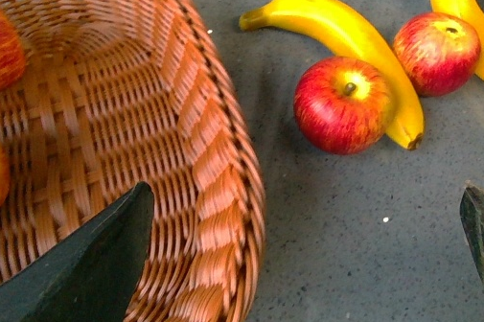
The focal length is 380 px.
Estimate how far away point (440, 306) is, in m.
0.260
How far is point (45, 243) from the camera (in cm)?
22.9
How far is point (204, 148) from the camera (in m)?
0.250
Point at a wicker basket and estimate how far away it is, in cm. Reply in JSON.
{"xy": [122, 101], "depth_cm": 28.5}
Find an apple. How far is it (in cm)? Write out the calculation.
Pixel: (343, 101)
Edge pixels: (312, 66), (372, 143)
Size in the image = sqrt((372 - 312)^2 + (143 - 66)^2) = 98 px
Physical size: about 6.8 cm
Depth = focal length * physical size / size in the image = 380 * 6.8 / 98 = 26.4 cm
